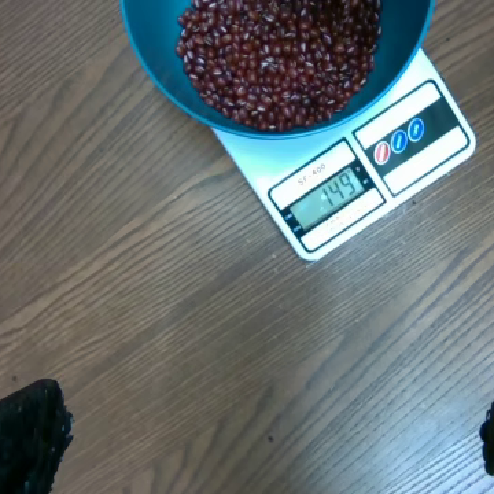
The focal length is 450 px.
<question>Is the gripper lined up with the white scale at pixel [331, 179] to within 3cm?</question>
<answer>no</answer>
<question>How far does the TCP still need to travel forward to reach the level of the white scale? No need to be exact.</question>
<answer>The gripper's remaining advance to be level with the white scale is 24cm.</answer>
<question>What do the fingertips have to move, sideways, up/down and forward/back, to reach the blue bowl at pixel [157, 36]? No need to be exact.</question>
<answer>The fingertips will meet the blue bowl after a gripper-frame move of 8cm to the left, 7cm up and 23cm forward.</answer>
